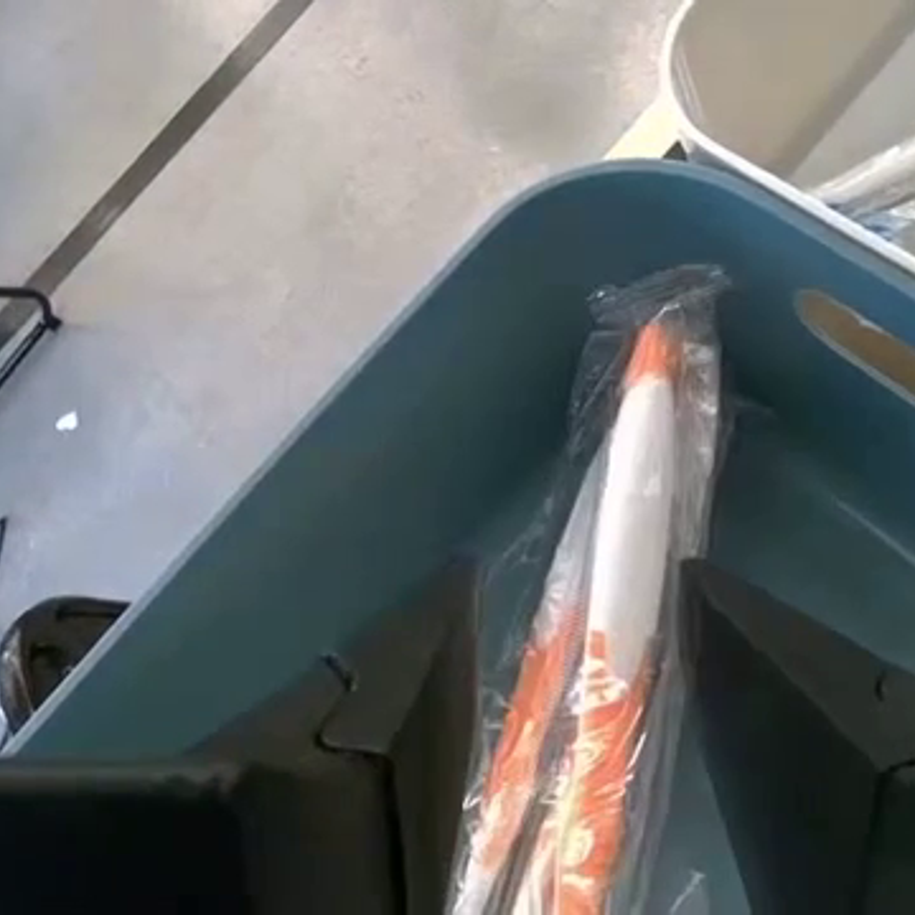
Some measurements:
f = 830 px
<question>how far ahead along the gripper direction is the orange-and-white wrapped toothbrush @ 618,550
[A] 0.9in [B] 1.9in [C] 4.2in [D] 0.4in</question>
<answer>[B] 1.9in</answer>
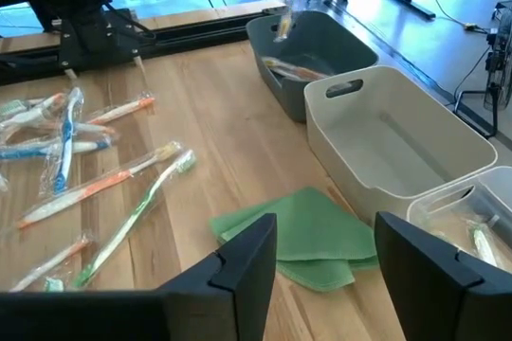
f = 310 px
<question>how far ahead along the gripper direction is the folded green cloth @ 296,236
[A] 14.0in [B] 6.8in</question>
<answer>[B] 6.8in</answer>
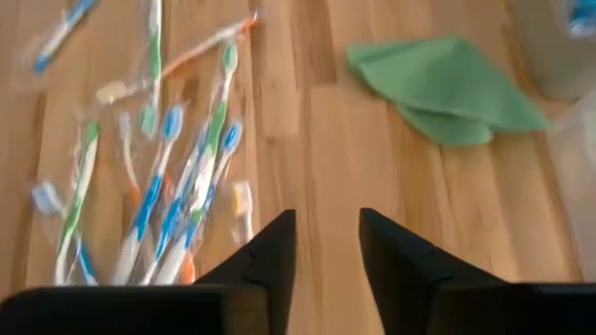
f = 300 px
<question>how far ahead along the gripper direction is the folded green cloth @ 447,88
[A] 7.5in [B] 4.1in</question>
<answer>[A] 7.5in</answer>
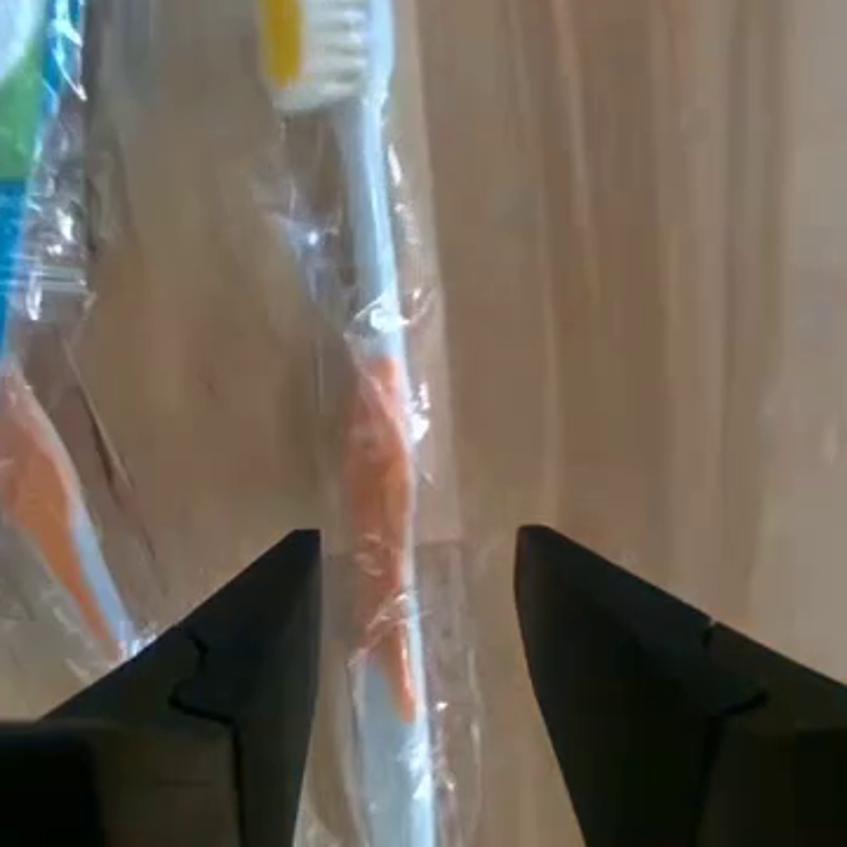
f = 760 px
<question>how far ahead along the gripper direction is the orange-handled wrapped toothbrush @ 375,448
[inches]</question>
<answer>0.7in</answer>
